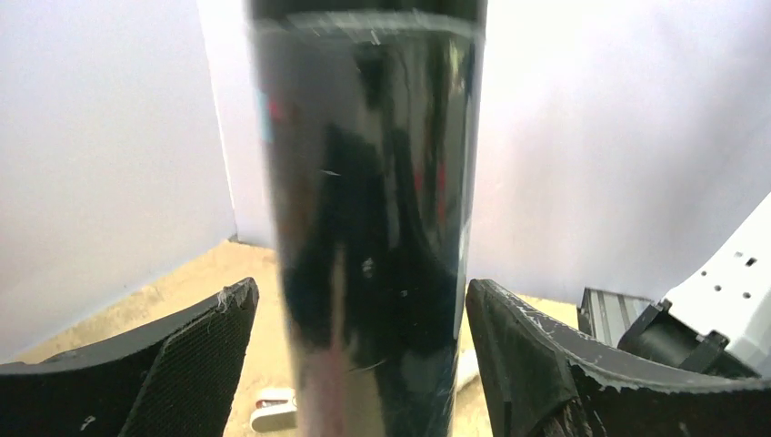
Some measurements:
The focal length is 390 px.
From where the picture was taken, the black tube at (x=367, y=64) is about 9cm away.
